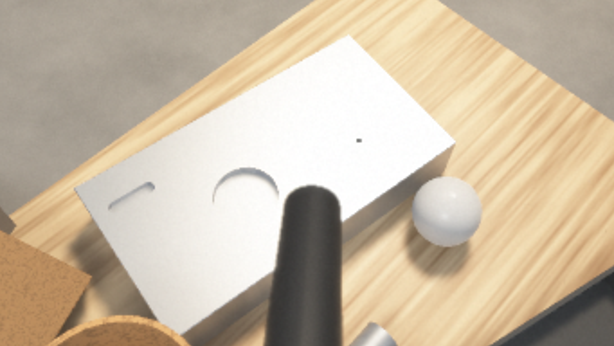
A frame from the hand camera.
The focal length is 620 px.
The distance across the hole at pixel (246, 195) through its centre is 37 millimetres.
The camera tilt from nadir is 29°.
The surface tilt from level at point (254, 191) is 0°.
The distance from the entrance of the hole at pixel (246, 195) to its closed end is 6 millimetres.
